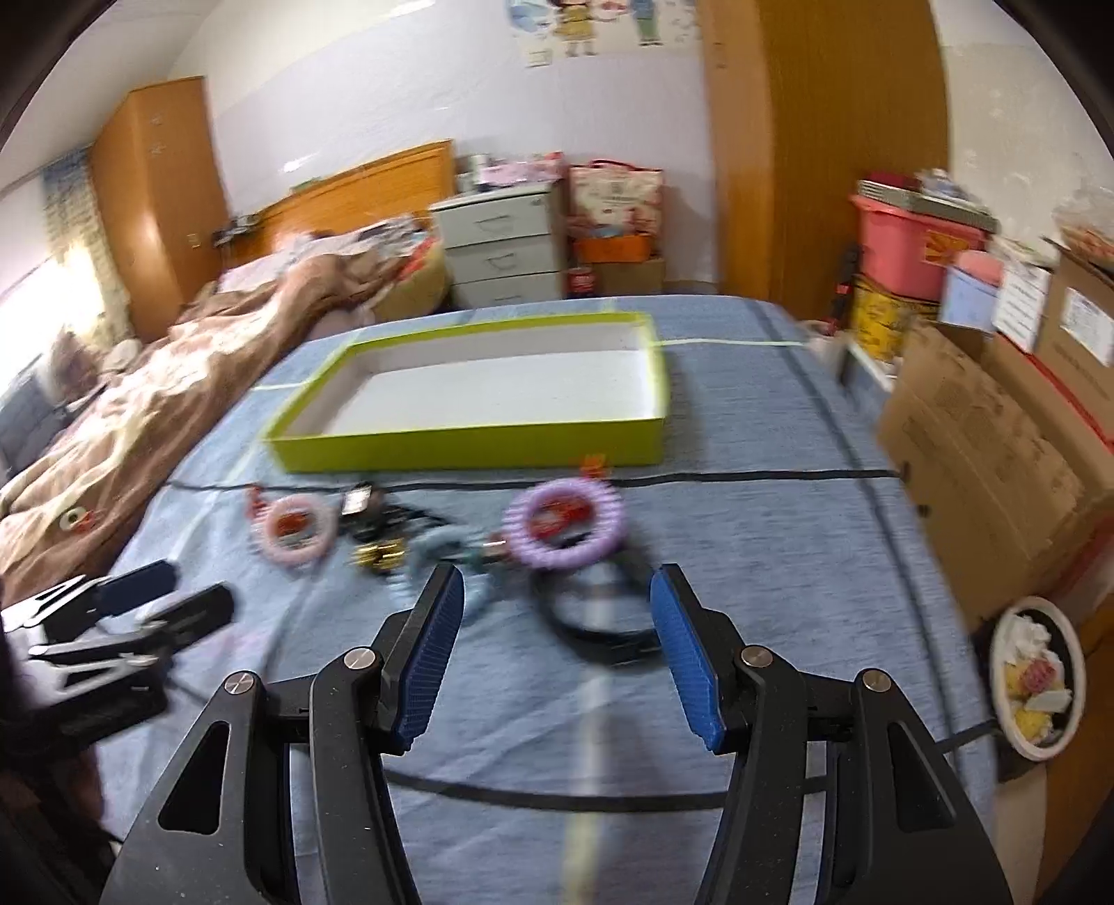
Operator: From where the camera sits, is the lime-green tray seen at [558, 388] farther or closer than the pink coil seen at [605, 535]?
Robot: Farther
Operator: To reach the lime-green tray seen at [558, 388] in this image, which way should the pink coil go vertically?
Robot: Up
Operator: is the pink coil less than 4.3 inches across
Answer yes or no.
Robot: Yes
